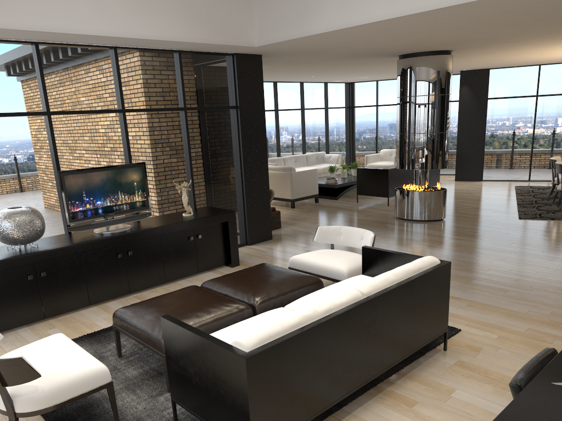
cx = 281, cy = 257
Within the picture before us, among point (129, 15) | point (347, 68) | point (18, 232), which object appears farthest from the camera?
point (347, 68)

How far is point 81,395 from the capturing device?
117 inches

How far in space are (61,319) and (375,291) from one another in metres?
3.39

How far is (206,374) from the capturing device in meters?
2.68

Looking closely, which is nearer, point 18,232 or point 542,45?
point 18,232

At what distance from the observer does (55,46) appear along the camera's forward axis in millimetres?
5158

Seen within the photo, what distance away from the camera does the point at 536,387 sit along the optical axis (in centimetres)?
143

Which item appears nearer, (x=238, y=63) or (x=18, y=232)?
(x=18, y=232)

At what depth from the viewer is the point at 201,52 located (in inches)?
249

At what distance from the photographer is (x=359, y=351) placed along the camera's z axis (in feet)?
9.93

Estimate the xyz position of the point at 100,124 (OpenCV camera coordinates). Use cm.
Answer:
(-210, -154, 563)

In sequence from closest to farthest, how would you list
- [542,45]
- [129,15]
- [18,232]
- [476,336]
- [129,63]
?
[476,336] → [18,232] → [129,15] → [129,63] → [542,45]

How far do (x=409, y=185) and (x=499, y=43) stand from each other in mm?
2510

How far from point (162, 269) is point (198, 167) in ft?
5.52

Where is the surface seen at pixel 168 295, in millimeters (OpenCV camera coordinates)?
(-943, 322, 4071)

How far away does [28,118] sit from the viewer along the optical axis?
510 cm

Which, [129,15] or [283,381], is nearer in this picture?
[283,381]

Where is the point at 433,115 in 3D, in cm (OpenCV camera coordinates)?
(247, -229, 784)

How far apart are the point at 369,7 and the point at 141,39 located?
7.88 ft

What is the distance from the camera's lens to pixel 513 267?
19.0ft

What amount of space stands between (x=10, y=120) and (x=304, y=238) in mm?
4280

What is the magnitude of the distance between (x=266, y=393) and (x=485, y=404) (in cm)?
157

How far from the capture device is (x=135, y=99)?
5864mm
